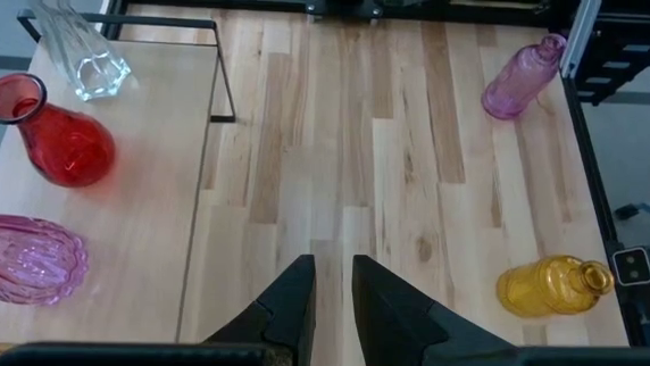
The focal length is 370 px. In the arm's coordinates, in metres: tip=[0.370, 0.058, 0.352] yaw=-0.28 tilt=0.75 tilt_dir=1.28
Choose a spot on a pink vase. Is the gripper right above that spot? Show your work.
Pink vase: at (15, 255)
Where the gripper would land: (312, 340)
Gap right in the image ≈ -0.218 m
Gap up in the image ≈ 0.046 m
Image right, in the arm's axes = (cos(yaw), sin(yaw)) = (cos(-0.28), sin(-0.28)) = (0.961, -0.276)
Image up, in the arm's axes = (-sin(yaw), cos(yaw)) = (0.276, 0.961)
Move = gap right * image right + gap up * image up = -0.218 * (0.961, -0.276) + 0.046 * (0.276, 0.961) = (-0.197, 0.104) m
Target = tip + move = (0.370, 0.058) + (-0.197, 0.104) = (0.173, 0.162) m
Distance to move = sqrt((-0.197)^2 + 0.104^2) = 0.223 m
Lined up (within 0.02 m)? 0.223 >= 0.02, so no
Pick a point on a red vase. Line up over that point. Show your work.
Red vase: at (68, 141)
Where the gripper would land: (312, 340)
Gap right in the image ≈ -0.207 m
Gap up in the image ≈ 0.145 m
Image right, in the arm's axes = (cos(yaw), sin(yaw)) = (cos(-0.28), sin(-0.28)) = (0.961, -0.276)
Image up, in the arm's axes = (-sin(yaw), cos(yaw)) = (0.276, 0.961)
Move = gap right * image right + gap up * image up = -0.207 * (0.961, -0.276) + 0.145 * (0.276, 0.961) = (-0.159, 0.196) m
Target = tip + move = (0.370, 0.058) + (-0.159, 0.196) = (0.211, 0.254) m
Distance to move = sqrt((-0.159)^2 + 0.196^2) = 0.252 m
Already lined up (within 0.02 m)? 0.252 >= 0.02, so no
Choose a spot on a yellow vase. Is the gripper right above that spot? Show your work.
Yellow vase: at (556, 285)
Where the gripper would land: (312, 340)
Gap right in the image ≈ 0.254 m
Gap up in the image ≈ 0.047 m
Image right, in the arm's axes = (cos(yaw), sin(yaw)) = (cos(-0.28), sin(-0.28)) = (0.961, -0.276)
Image up, in the arm's axes = (-sin(yaw), cos(yaw)) = (0.276, 0.961)
Move = gap right * image right + gap up * image up = 0.254 * (0.961, -0.276) + 0.047 * (0.276, 0.961) = (0.257, -0.025) m
Target = tip + move = (0.370, 0.058) + (0.257, -0.025) = (0.627, 0.033) m
Distance to move = sqrt(0.257^2 + (-0.025)^2) = 0.258 m
Lined up (within 0.02 m)? 0.258 >= 0.02, so no
